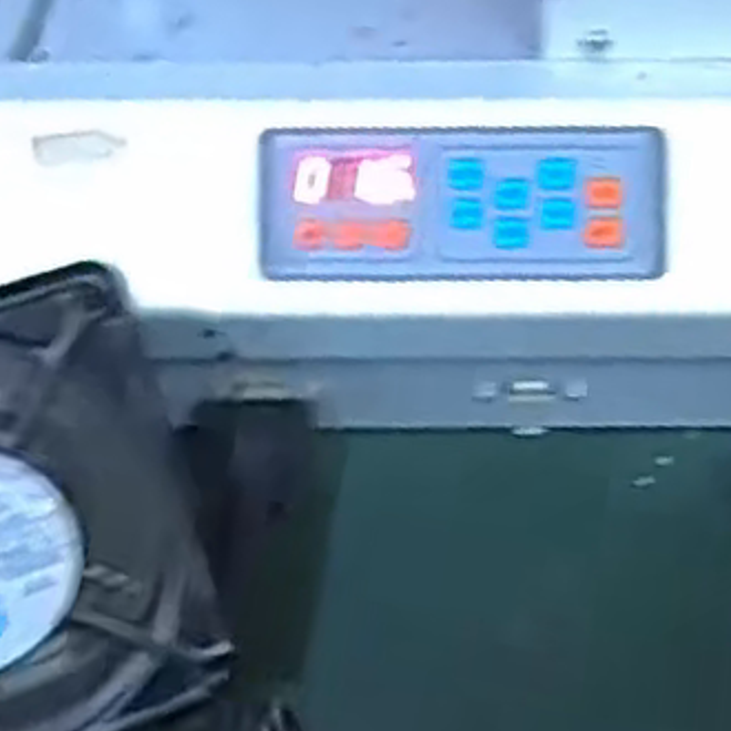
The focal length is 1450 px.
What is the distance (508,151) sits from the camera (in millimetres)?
404

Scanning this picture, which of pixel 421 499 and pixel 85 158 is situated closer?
pixel 85 158

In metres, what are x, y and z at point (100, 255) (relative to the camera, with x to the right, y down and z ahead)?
(-0.075, -0.032, 0.421)

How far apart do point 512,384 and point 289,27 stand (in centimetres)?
13.2

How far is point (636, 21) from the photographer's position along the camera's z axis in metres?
0.405

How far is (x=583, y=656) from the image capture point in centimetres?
43.6

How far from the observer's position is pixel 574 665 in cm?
43.4

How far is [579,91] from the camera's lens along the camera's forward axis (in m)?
0.407

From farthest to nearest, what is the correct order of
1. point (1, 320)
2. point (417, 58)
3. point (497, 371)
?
1. point (497, 371)
2. point (417, 58)
3. point (1, 320)

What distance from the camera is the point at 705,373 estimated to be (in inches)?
18.04

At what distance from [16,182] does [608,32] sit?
0.569 feet

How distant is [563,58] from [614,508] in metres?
0.146

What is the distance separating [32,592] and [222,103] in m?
0.143

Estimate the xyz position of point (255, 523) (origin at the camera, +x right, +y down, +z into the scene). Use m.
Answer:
(-0.032, 0.047, 0.445)

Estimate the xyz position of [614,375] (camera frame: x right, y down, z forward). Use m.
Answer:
(0.080, 0.003, 0.460)

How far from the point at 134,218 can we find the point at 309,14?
3.16 inches

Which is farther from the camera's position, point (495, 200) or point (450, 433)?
point (450, 433)

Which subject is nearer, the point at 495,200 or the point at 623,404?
the point at 495,200

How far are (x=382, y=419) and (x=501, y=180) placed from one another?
0.112 metres

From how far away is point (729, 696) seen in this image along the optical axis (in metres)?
0.415

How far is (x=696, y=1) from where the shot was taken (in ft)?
1.316

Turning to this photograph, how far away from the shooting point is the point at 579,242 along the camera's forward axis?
15.80 inches

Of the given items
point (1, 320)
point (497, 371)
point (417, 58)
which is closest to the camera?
point (1, 320)
